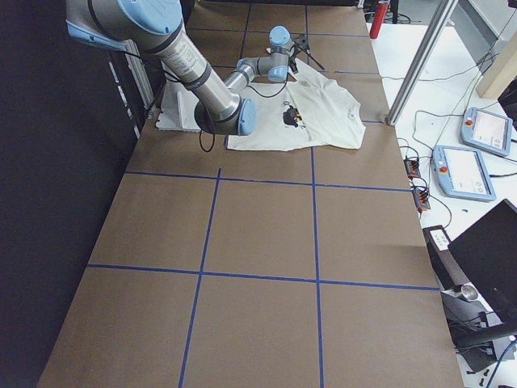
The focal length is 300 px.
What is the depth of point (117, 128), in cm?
125.9
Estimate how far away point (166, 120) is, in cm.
143.6
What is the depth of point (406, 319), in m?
0.939
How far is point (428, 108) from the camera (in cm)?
167.7
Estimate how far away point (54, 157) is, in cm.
88.9
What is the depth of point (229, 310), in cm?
95.1
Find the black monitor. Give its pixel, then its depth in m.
(486, 253), 0.873 m
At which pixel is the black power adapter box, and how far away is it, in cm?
(448, 273), 107.1 cm
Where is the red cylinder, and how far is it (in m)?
(380, 13), 1.961 m
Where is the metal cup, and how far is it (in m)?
(468, 292), 1.064 m
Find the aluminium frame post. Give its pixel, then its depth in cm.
(434, 26), 106.1 cm
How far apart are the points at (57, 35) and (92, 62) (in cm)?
18.5
